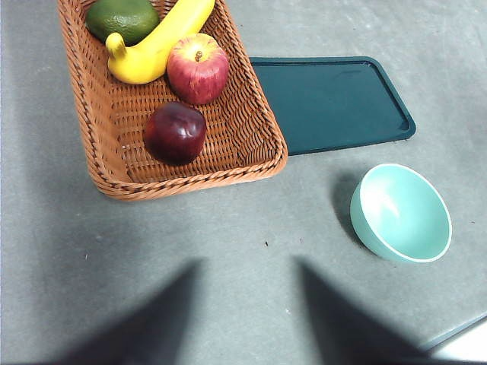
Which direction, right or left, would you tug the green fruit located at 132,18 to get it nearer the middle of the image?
right

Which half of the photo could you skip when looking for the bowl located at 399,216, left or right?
left

